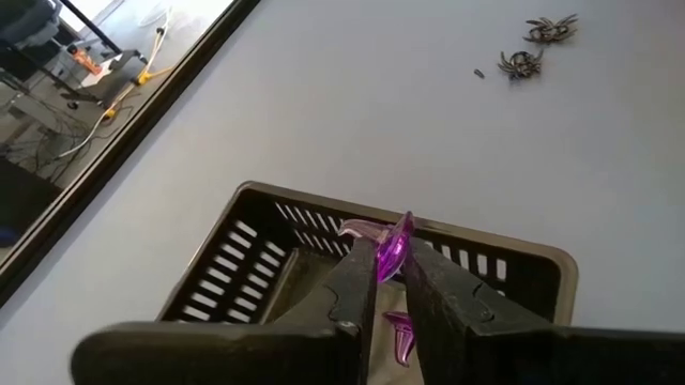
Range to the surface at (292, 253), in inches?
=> about 8.3 in
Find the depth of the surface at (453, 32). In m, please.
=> about 0.272 m
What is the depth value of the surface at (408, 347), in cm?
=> about 16.1 cm
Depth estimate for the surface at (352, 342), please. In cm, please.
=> about 5.3 cm
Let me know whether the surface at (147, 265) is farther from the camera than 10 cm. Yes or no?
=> yes
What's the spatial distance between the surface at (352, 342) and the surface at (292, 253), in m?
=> about 0.161 m
